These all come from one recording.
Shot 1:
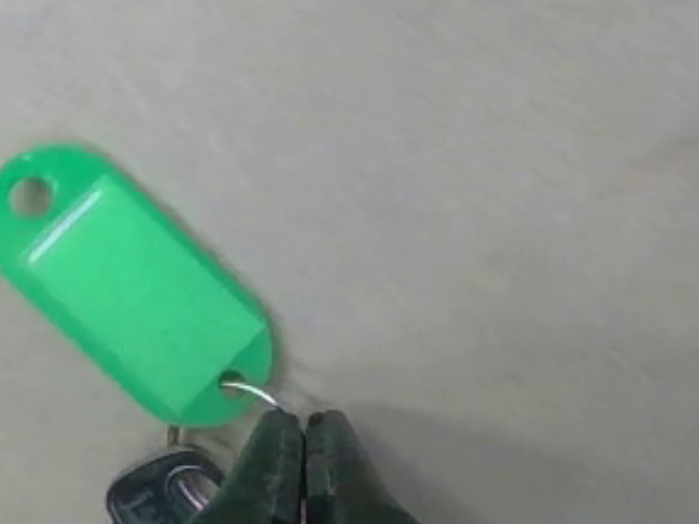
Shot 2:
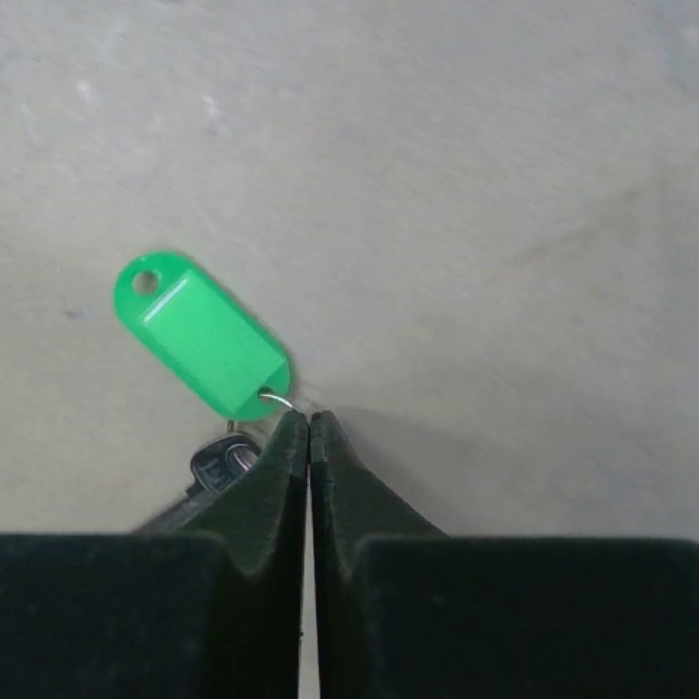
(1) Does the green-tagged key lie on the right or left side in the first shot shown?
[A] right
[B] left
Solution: [B]
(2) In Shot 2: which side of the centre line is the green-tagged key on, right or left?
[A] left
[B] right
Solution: [A]
